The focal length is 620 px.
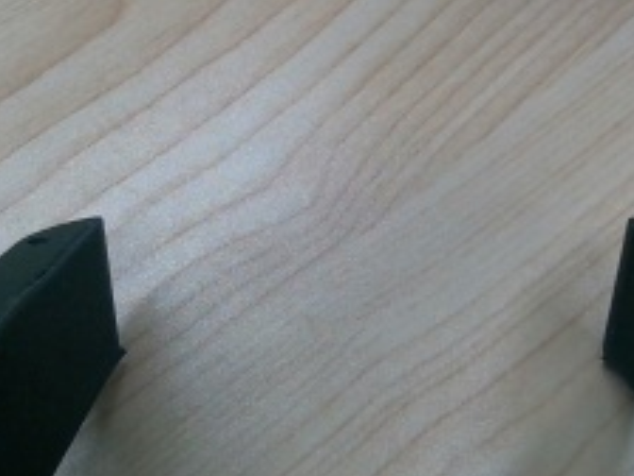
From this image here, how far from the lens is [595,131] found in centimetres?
12.2

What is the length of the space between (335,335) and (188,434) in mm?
29

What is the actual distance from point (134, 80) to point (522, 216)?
8.2 centimetres

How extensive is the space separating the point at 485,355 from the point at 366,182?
0.125 ft

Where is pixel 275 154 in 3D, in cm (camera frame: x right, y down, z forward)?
(-0.8, -1.6, 11.9)

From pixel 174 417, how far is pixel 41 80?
7.6 centimetres

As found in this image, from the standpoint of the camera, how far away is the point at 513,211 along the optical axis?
4.49 inches

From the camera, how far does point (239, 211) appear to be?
114 mm

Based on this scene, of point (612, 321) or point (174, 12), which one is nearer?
point (612, 321)

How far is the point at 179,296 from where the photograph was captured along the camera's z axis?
10.6 centimetres

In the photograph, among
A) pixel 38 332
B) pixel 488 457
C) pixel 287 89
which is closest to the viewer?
pixel 38 332

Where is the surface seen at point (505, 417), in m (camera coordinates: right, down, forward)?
(0.030, 0.029, 0.098)

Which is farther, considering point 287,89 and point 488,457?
point 287,89

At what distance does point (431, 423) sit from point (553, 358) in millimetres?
24

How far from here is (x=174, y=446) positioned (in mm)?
95

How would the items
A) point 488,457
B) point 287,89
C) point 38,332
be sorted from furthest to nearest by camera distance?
point 287,89 > point 488,457 > point 38,332

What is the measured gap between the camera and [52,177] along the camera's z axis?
11.7 centimetres

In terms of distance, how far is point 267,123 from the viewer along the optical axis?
123 mm

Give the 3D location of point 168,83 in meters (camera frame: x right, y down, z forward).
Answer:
(-0.031, -0.032, 0.127)

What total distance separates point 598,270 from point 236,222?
0.065 meters

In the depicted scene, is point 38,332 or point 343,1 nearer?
point 38,332

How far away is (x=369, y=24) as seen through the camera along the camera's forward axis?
0.134 metres

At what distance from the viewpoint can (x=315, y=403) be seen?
3.88 inches
